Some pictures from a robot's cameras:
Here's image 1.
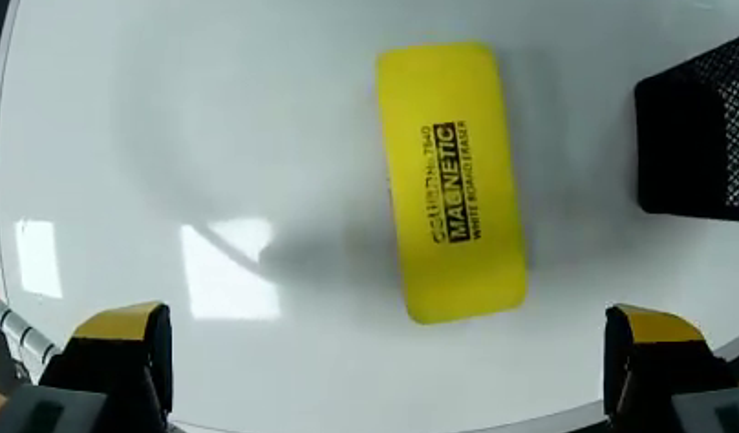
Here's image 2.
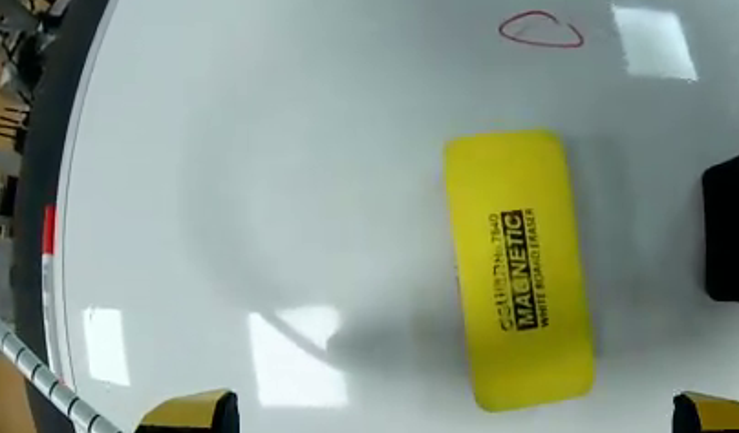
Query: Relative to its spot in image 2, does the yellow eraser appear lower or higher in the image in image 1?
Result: higher
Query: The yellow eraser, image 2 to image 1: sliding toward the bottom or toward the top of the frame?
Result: toward the top
